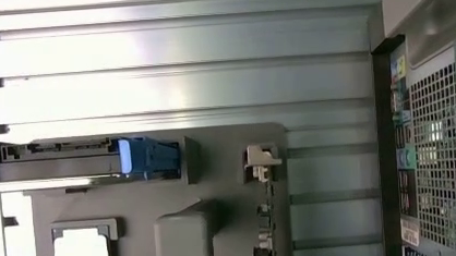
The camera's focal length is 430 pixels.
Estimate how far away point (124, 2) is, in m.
0.365
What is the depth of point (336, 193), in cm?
37.1
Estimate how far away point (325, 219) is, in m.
0.372
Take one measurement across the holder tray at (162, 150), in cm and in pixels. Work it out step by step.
Physical span: about 2.3 cm
Edges: (52, 143), (53, 188)
Apparent span = sqrt((53 - 52)^2 + (188 - 143)^2) = 45 px
